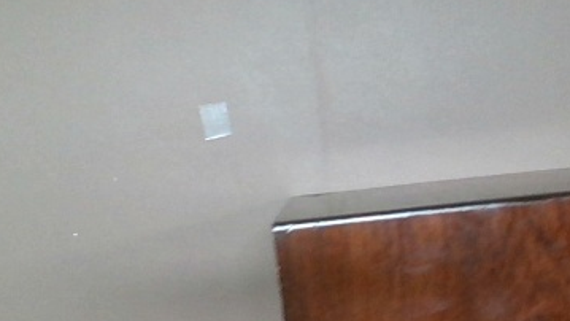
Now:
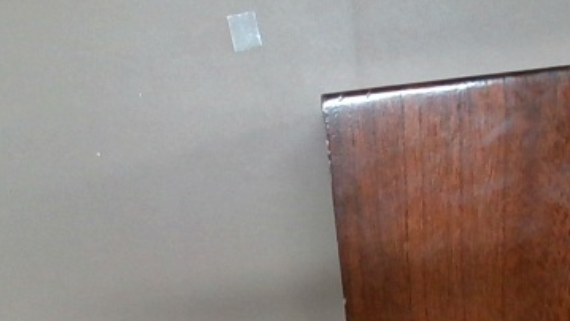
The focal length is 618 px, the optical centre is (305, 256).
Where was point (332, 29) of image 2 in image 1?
[299, 119]
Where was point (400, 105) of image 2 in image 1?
[346, 234]
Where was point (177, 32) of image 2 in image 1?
[150, 121]
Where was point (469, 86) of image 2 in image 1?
[410, 217]
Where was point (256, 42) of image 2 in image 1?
[226, 130]
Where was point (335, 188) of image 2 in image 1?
[286, 309]
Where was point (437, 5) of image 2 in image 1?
[399, 98]
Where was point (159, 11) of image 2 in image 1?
[134, 101]
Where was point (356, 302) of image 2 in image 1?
out of view
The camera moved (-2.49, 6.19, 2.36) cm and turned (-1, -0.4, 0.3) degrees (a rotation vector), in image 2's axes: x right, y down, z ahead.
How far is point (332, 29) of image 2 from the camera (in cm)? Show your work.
In image 1: (299, 119)
Lens distortion: small
Corrected for the turn = (299, 119) rotated by (1, 0.4, -0.3) degrees = (303, 108)
Shift in y = 108 − 29 = 79 px
Pixels from centre = 108 − 256 = -148 px
Depth = (focal length × move down − pixels from centre × move ahead) / shift = (618 × 6.19 − (-148) × 2.36) / 79 = (3825.42 − (-349.28)) / 79 = 4174.7 / 79 = 52.8 cm
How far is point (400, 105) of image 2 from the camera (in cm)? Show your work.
In image 1: (346, 234)
Lens distortion: small
Corrected for the turn = (346, 234) rotated by (1, 0.4, -0.3) degrees = (350, 223)
Shift in y = 223 − 105 = 118 px
Pixels from centre = 223 − 256 = -33 px
Depth = (focal length × move down − pixels from centre × move ahead) / shift = (618 × 6.19 − (-33) × 2.36) / 118 = (3825.42 − (-77.88)) / 118 = 3903.3 / 118 = 33.1 cm
